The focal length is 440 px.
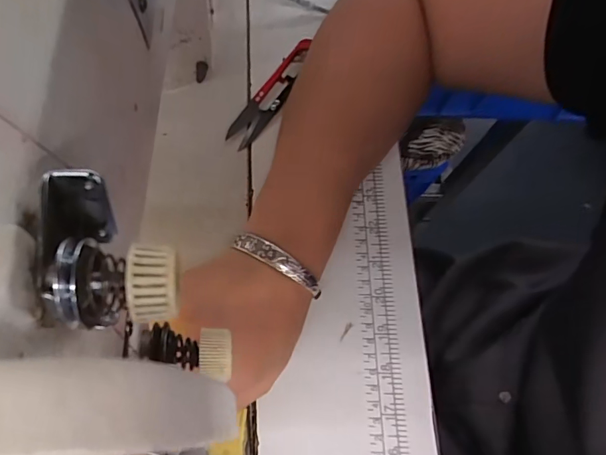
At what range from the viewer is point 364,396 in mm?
281

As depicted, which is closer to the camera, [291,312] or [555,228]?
[291,312]

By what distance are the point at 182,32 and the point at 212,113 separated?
6.3 cm

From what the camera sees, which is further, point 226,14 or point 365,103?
point 226,14

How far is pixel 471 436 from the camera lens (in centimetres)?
39.4

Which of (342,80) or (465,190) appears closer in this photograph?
(342,80)

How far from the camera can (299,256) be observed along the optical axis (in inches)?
10.03

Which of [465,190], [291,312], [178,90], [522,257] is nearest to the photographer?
[291,312]

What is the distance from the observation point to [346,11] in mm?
321

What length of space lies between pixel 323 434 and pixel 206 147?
0.735ft

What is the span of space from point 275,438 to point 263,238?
4.90 inches

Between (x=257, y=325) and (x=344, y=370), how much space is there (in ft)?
0.28

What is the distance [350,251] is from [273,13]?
221mm

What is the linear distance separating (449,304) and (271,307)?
285 millimetres

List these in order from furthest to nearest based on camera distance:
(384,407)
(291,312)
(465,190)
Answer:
(465,190)
(384,407)
(291,312)

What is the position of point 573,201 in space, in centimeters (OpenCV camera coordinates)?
(59.6, -4.5, 115.4)

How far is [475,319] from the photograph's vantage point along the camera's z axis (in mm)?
463

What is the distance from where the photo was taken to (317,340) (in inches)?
11.44

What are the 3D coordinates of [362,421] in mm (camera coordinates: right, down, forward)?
(36, 122, 274)

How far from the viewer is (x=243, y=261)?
0.25 metres

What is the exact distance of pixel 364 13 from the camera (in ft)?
1.02

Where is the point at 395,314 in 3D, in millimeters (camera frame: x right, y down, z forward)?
(60, 60, 307)

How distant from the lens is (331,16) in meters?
0.33
